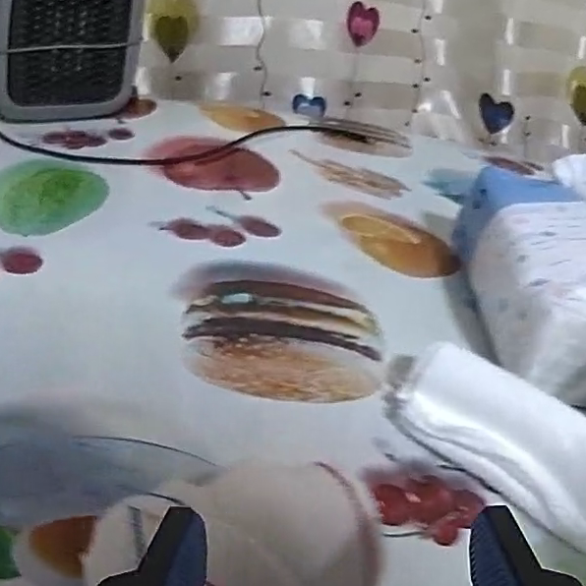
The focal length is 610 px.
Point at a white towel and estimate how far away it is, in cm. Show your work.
Pixel: (557, 465)
Edges: (485, 484), (545, 393)
Size in pixels = sqrt((545 - 485)^2 + (484 - 393)^2) = 109 px
True size: about 4.3 cm
Depth = focal length * true size / size in pixels = 610 * 4.3 / 109 = 24.1 cm
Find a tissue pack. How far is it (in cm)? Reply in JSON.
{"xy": [562, 292], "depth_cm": 24.8}
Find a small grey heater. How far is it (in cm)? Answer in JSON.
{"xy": [66, 12], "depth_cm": 36.0}
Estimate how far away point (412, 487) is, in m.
0.228
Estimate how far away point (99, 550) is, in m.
0.141
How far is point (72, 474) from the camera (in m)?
0.197
